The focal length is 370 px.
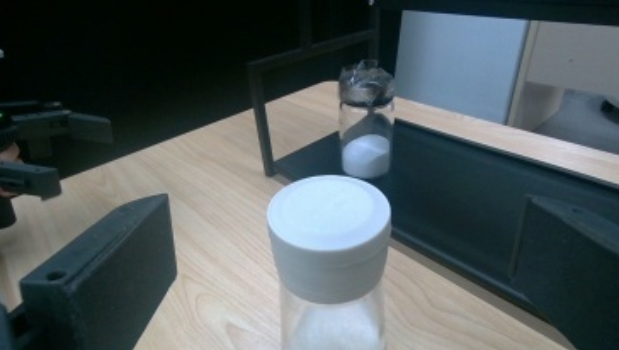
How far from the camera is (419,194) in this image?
1.392ft

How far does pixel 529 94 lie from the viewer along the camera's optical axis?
173.5cm

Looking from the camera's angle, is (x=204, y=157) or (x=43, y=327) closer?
(x=43, y=327)

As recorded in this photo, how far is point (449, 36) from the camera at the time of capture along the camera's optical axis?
1.662 m

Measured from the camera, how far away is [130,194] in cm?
50.2

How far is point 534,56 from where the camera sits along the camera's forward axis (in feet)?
5.102

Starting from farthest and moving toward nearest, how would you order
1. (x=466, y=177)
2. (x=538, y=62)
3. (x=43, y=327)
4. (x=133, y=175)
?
1. (x=538, y=62)
2. (x=133, y=175)
3. (x=466, y=177)
4. (x=43, y=327)

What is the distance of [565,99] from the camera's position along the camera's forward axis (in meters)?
2.241

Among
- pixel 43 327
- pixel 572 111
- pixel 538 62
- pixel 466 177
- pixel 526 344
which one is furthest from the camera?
pixel 572 111

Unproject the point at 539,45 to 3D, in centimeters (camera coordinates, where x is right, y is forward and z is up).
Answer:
(94.5, 152.2, 53.3)

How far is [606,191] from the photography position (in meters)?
0.393

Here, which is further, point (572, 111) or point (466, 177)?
point (572, 111)

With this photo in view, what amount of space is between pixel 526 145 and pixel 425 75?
4.559 ft

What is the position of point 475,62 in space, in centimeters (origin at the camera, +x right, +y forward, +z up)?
(74.4, 166.7, 50.7)

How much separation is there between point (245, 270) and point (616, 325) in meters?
0.331

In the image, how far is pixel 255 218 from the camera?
445mm

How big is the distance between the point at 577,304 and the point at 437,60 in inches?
72.29

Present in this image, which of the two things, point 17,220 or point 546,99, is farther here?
point 546,99

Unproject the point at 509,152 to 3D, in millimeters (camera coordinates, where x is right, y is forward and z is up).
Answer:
(256, 474, 29)

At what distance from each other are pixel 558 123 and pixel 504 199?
6.404 ft

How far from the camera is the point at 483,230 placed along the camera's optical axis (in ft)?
1.190

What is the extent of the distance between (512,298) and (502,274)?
0.021 meters

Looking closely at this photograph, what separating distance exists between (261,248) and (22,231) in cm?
29.2
